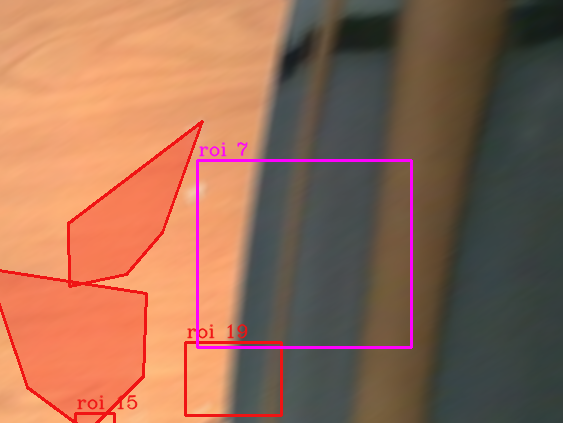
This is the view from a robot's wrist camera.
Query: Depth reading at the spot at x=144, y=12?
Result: 409 millimetres
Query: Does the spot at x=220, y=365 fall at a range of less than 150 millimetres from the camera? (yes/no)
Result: no
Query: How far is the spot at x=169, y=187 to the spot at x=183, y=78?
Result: 57 millimetres
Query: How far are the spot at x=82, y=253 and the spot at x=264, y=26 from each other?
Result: 155 millimetres
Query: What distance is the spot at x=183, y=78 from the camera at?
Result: 397 millimetres
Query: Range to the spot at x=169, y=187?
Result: 394 millimetres
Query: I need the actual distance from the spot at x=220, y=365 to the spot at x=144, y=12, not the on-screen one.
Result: 191 millimetres
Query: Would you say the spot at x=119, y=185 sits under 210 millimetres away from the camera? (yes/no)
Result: no
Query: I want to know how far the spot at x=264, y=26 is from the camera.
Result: 382 millimetres
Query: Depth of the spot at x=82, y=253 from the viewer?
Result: 410 millimetres
